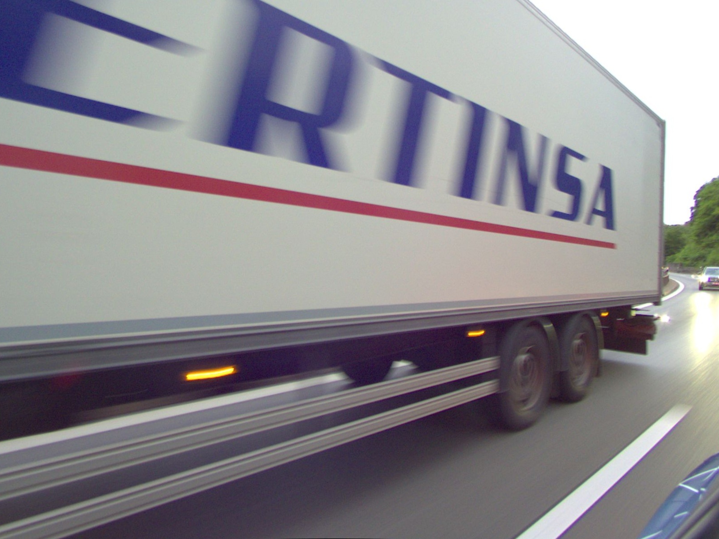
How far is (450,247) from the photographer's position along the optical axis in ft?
11.0

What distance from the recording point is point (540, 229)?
4329 mm

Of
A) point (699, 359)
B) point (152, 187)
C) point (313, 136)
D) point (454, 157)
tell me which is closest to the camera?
point (152, 187)

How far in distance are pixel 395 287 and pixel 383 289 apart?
100 mm

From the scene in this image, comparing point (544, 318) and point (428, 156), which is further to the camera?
point (544, 318)

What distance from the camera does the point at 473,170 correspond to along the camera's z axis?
139 inches

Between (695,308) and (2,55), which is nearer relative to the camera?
(2,55)

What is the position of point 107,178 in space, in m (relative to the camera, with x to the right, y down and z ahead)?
(-0.99, -0.34, 1.69)

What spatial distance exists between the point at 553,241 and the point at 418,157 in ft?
7.22

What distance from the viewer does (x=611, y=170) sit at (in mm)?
5656

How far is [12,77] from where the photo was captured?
1459 millimetres

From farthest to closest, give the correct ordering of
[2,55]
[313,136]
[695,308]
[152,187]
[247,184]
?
[695,308] → [313,136] → [247,184] → [152,187] → [2,55]

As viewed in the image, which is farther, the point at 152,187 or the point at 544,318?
the point at 544,318

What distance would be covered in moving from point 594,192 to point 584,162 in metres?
0.40

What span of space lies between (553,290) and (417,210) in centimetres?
222

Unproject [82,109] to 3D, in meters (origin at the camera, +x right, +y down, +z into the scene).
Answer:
(-1.05, -0.58, 1.63)

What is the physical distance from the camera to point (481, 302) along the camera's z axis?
11.4 feet

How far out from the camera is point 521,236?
13.4 feet

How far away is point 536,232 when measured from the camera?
4272mm

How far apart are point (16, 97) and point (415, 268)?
2.31 metres

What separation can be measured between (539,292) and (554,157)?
137cm

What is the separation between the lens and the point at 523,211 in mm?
4091

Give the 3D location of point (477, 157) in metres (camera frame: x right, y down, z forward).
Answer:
(0.92, -0.85, 3.55)
